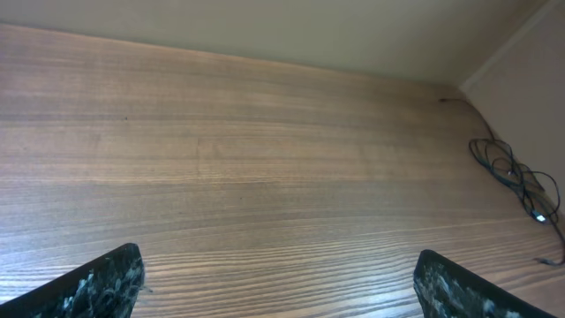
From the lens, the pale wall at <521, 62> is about 87 centimeters away.
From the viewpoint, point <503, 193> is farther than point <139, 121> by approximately 22 centimeters.
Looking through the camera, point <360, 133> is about 71 centimeters away.
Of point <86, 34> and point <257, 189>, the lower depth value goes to point <257, 189>.
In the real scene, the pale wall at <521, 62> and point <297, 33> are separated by 71 centimeters, point to point.
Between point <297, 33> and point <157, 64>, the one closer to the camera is point <157, 64>.
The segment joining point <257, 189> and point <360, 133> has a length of 32 centimeters.
